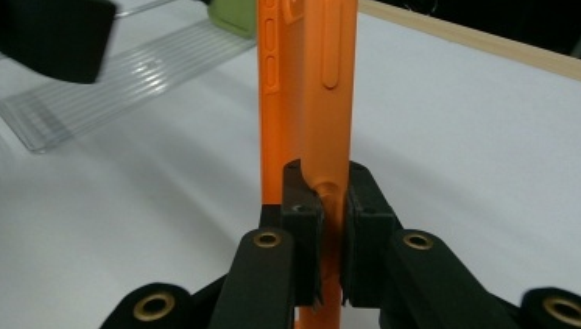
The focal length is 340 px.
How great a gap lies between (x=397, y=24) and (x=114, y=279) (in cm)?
38.0

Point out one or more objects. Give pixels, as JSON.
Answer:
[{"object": "thin orange wall", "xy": [306, 74]}]

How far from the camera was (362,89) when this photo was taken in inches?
11.77

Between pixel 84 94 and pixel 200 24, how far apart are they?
159mm

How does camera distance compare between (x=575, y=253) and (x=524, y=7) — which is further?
(x=524, y=7)

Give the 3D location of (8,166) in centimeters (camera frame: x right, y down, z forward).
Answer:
(-20.3, 0.1, 24.1)

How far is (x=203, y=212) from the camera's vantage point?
0.210m

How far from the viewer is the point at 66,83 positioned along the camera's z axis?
0.314m

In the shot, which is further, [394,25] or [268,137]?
[394,25]

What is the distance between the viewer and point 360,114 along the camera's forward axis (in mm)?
274

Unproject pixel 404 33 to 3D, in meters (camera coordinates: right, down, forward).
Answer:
(0.127, -0.146, 0.374)

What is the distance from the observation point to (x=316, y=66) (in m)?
0.072

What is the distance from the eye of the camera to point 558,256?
0.610 ft

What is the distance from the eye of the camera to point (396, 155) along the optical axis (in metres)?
0.242

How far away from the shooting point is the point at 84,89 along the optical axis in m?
0.306

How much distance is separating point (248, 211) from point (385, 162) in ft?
0.330

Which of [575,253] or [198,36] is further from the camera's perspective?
[198,36]

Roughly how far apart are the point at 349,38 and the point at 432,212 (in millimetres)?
166
